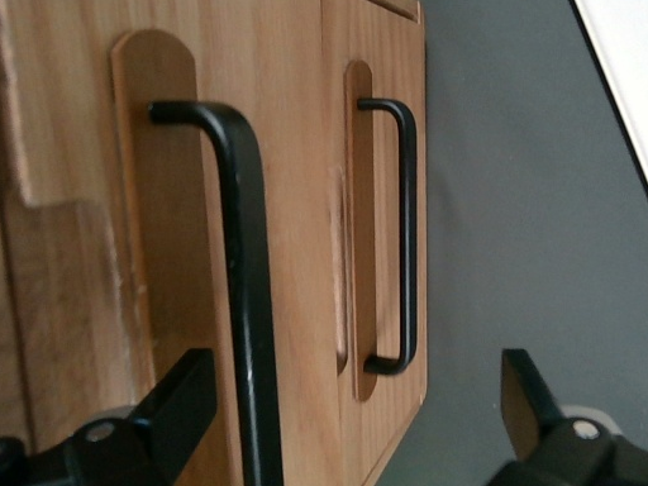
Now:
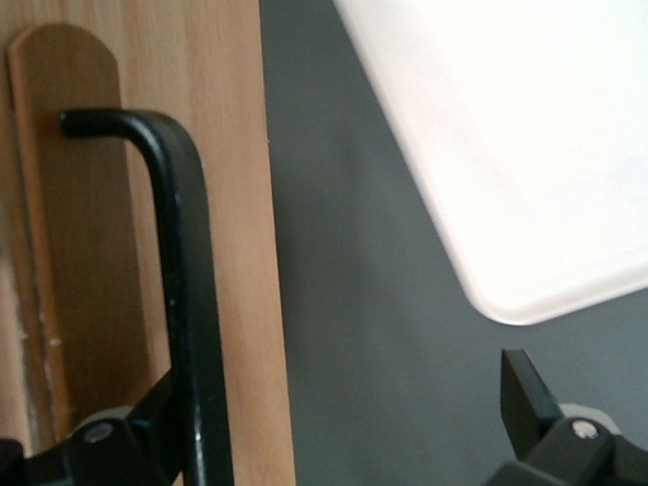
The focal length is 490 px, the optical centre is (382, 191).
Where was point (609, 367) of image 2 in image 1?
out of view
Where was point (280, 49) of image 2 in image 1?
[488, 22]
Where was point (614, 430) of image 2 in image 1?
on the gripper
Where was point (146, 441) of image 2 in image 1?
on the gripper
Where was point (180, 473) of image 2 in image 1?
on the gripper
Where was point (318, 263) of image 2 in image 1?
[512, 250]
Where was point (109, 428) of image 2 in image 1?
on the gripper
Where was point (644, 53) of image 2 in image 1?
out of view
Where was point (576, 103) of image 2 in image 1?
out of view
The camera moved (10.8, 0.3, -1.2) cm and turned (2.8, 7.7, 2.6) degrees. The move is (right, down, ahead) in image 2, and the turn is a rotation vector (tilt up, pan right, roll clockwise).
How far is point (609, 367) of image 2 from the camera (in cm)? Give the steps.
Same point in image 1: out of view, so can't triangulate
Estimated depth ≈ 36.1 cm
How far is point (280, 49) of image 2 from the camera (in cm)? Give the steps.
Same point in image 1: (488, 22)
Lens distortion: small
Without the rotation = (488, 22) rotated by (-2.8, -7.7, -2.6) degrees = (413, 48)
Parallax in x = 413 - 280 = 133 px
Pixels from centre = 413 - 382 = 31 px
Depth = (focal length · move right - pixels from centre · move ahead) / parallax = (490 · 10.8 - 31 · (-1.2)) / 133 = (5292 - (-37.2)) / 133 = 5329.2 / 133 = 40.1 cm
